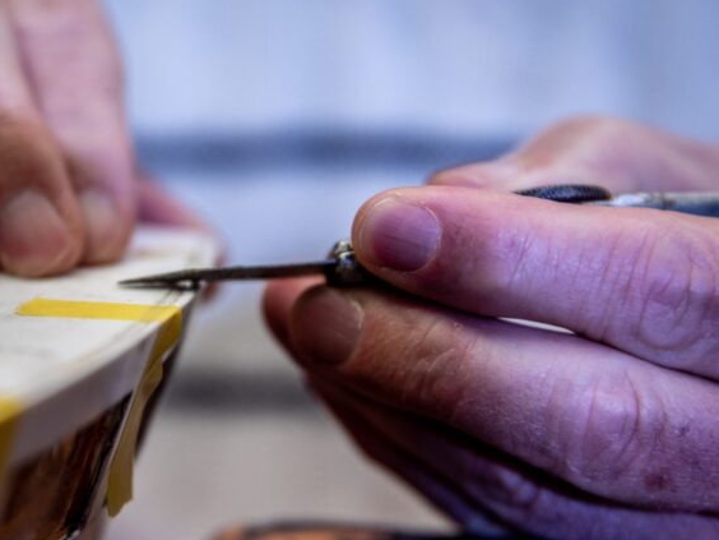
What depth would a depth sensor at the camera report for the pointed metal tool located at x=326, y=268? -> About 0.278 m.
